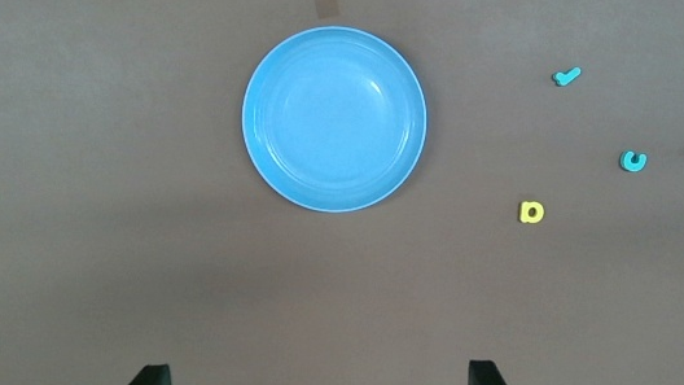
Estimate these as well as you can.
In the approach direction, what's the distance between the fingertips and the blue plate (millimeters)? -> 401 mm
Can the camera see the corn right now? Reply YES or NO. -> NO
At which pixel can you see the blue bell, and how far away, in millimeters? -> not found
